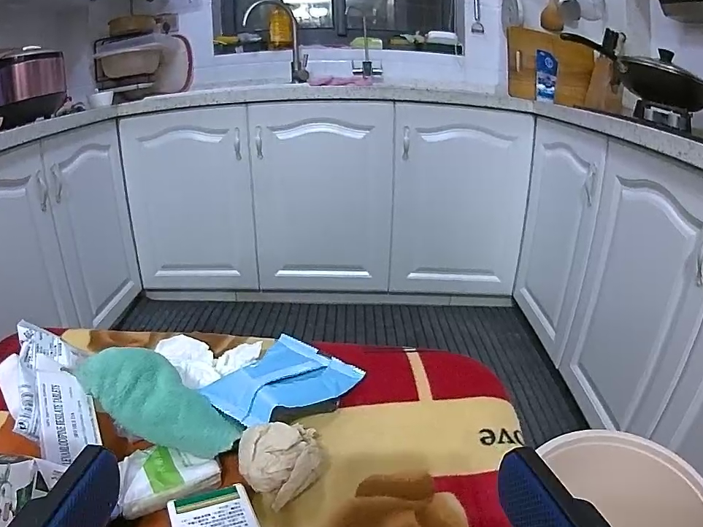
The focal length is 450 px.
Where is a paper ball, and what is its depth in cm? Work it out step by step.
Location: (280, 459)
Opposite edges: (246, 484), (314, 430)
Apparent size = √((314 - 246)² + (484 - 430)²) = 87 px
Physical size ≈ 5.8 cm
Distance from the camera = focal length × physical size / apparent size = 450 × 5.8 / 87 = 30.0 cm
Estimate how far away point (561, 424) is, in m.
1.016
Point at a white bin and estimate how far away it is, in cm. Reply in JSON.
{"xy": [638, 503], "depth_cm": 38.8}
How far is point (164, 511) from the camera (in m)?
0.282
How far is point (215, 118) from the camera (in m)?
1.327
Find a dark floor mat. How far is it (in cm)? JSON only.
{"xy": [335, 320], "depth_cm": 152.0}
